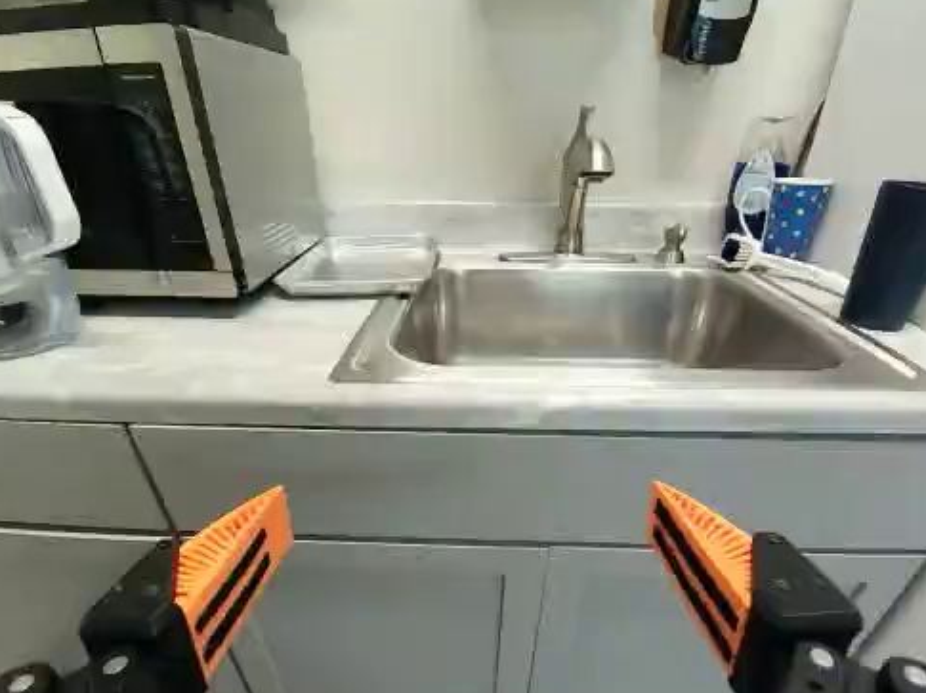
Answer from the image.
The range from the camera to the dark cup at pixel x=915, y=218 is 50cm.
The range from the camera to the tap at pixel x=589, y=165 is 61cm.
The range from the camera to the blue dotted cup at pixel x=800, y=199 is 74cm.
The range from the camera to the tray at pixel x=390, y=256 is 89cm.
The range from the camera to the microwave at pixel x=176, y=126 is 51cm.
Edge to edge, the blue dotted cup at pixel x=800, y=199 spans 8cm.
